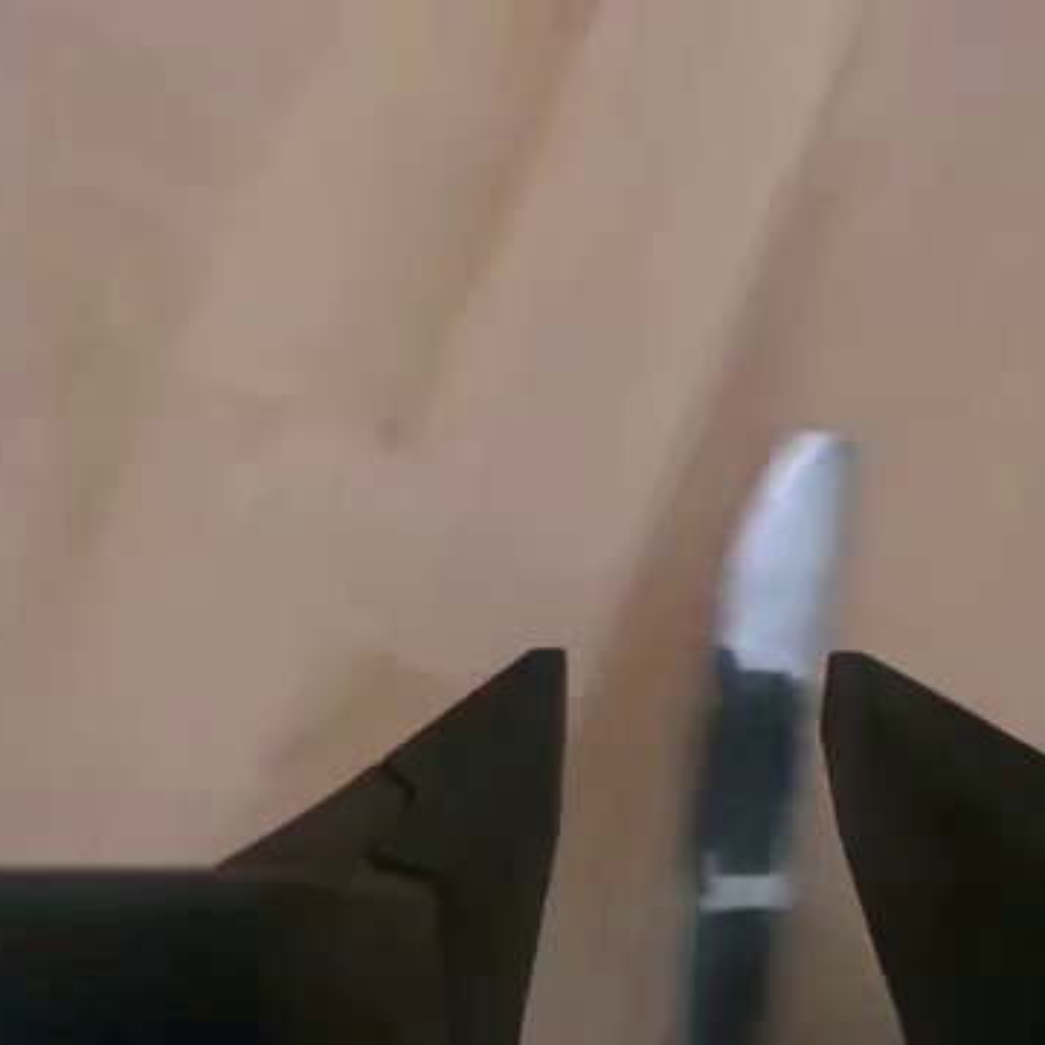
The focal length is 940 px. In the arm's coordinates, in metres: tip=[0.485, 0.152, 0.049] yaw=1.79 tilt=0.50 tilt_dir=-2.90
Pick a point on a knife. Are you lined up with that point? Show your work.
Knife: pixel (761, 654)
Going straight down, the gripper lands at: (687, 677)
Gap right in the picture ≈ 0.012 m
Gap up in the picture ≈ 0.004 m
Picture right, in the arm's axes = (cos(yaw), sin(yaw)) = (cos(1.79), sin(1.79)) = (-0.217, 0.976)
Picture up, in the arm's axes = (-sin(yaw), cos(yaw)) = (-0.976, -0.217)
Move = gap right * picture right + gap up * picture up = 0.012 * (-0.217, 0.976) + 0.004 * (-0.976, -0.217) = (-0.007, 0.011) m
Target = tip + move = (0.485, 0.152) + (-0.007, 0.011) = (0.478, 0.163) m
Length of the move = sqrt((-0.007)^2 + 0.011^2) = 0.013 m
Lined up (within 0.02 m)? 0.013 < 0.02, so yes
